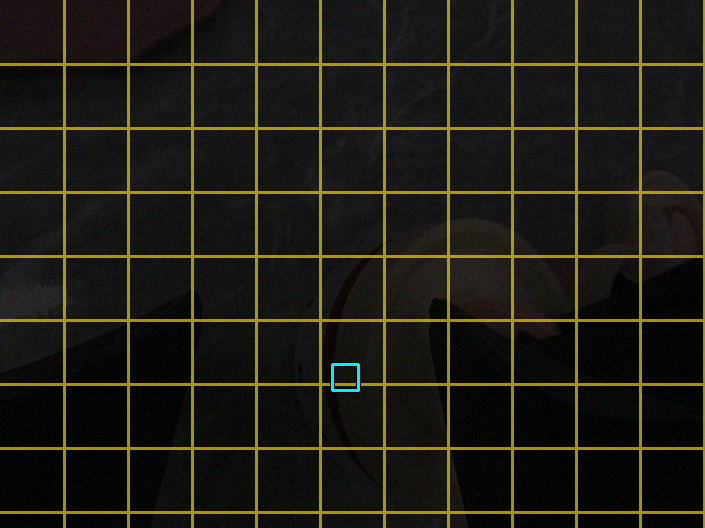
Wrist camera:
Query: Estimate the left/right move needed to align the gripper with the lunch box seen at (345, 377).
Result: 1.1 centimeters to the right
